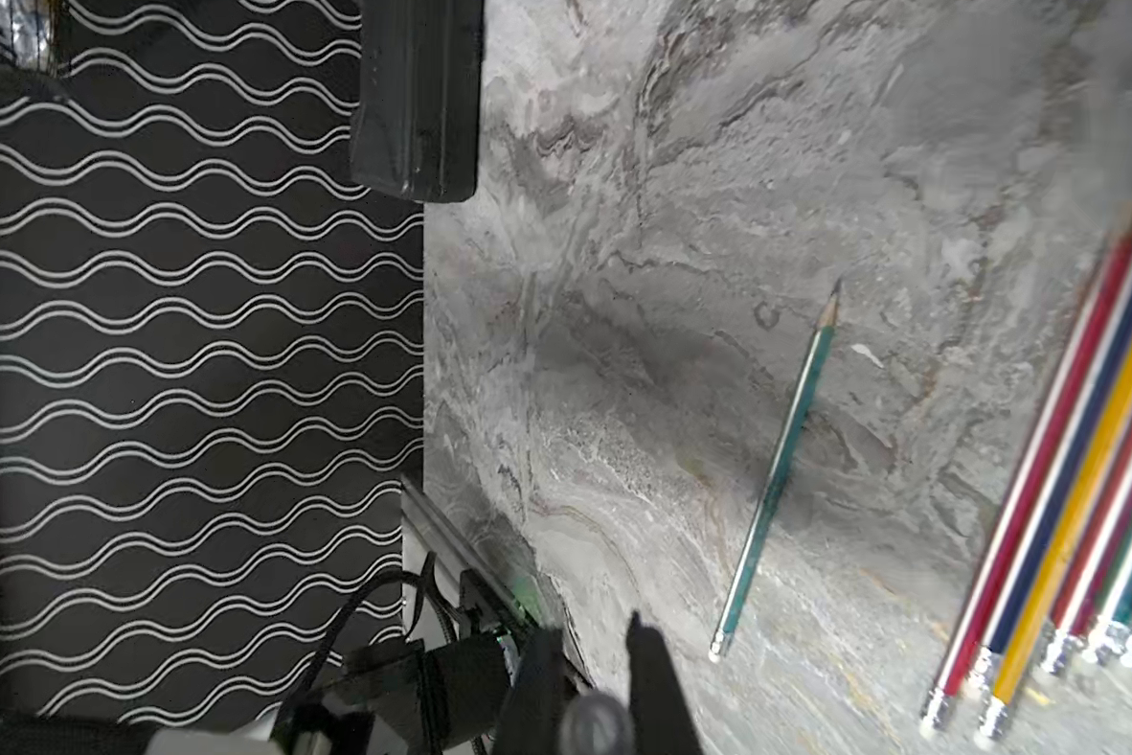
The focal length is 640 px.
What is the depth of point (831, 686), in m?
0.260
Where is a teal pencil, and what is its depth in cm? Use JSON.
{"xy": [830, 312], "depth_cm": 25.5}
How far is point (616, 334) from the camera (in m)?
0.378
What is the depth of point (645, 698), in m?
0.076
